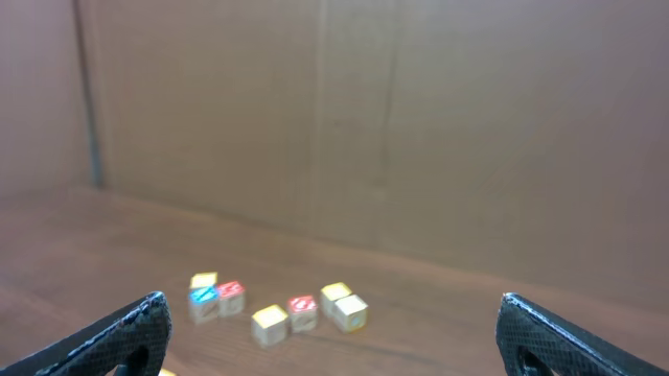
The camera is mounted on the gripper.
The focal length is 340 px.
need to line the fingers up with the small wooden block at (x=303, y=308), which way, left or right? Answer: left
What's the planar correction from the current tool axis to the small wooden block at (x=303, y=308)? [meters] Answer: 0.037 m left, 0.245 m down
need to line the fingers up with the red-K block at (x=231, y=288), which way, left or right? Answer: left
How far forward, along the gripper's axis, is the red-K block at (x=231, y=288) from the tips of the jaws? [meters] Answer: about 0.285 m
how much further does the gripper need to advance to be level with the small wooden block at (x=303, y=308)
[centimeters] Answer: about 25.1 cm
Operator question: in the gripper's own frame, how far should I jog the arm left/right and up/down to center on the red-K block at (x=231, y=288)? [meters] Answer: 0.137 m left, 0.244 m down
